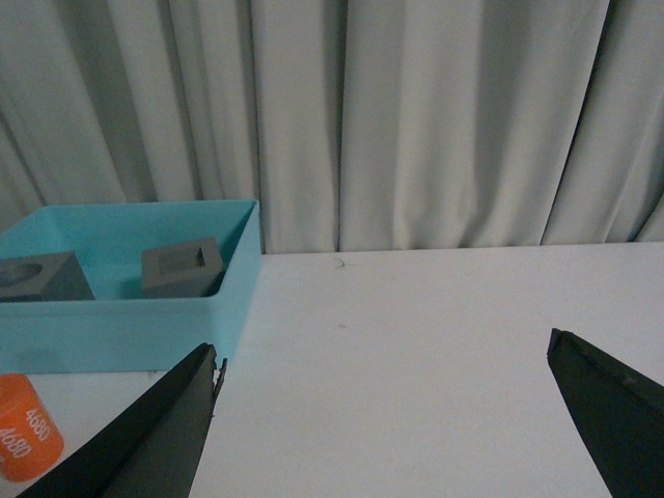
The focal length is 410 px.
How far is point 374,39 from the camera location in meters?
0.47

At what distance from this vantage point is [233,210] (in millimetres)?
581

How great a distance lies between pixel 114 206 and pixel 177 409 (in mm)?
576

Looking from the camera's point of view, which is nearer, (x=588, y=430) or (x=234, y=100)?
(x=588, y=430)

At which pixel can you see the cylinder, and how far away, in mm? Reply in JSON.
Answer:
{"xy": [23, 427], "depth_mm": 324}

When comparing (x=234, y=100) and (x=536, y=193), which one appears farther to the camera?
(x=536, y=193)

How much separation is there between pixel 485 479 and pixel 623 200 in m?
0.49

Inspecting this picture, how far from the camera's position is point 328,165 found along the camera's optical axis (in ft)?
1.90

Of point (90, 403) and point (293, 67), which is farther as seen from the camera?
point (293, 67)

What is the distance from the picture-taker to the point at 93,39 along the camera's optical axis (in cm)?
49.7

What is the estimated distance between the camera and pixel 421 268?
61.3 cm

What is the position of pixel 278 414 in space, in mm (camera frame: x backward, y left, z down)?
(-399, 52, 155)

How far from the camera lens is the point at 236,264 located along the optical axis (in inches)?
17.72

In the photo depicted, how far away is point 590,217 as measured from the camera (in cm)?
62.3

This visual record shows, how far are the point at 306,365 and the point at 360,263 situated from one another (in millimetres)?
218

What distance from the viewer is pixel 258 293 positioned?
569 millimetres

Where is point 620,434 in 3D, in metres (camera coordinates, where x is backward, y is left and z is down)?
(-0.079, -0.055, 0.035)

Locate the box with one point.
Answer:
[136,332]

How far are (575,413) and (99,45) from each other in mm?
604
